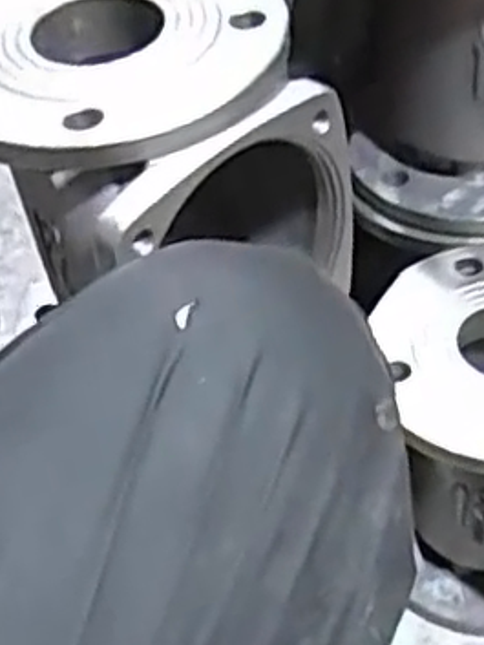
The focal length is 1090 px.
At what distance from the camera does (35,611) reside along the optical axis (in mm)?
300

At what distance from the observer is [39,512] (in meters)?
0.314

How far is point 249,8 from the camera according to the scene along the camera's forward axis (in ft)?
1.804

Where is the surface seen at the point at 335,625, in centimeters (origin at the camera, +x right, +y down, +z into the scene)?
(3.0, 9.9, 34.5)

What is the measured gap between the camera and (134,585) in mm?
306

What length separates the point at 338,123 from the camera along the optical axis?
1.788 ft

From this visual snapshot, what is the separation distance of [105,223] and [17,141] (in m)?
0.056

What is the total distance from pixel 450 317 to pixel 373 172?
5.33 inches

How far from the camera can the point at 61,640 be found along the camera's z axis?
298 millimetres

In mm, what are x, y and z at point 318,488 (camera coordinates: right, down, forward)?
(24, 52, 334)

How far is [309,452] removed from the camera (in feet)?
1.090

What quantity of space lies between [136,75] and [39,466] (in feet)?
0.813

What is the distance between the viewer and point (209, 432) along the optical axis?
322mm

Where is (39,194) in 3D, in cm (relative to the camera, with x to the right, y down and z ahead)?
(-9.7, -6.0, 54.4)

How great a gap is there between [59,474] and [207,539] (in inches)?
1.86

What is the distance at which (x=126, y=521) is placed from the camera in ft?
1.014
